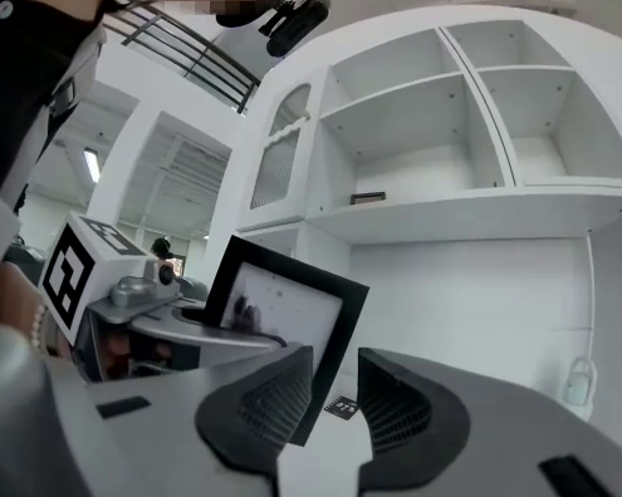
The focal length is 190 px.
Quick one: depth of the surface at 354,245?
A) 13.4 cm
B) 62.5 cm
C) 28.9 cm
B
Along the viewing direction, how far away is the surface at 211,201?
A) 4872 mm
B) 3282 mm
B
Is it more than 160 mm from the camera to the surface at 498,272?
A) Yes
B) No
A
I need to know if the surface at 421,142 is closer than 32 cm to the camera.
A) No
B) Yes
A
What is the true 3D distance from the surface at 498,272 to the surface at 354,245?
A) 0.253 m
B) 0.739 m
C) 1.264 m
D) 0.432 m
D
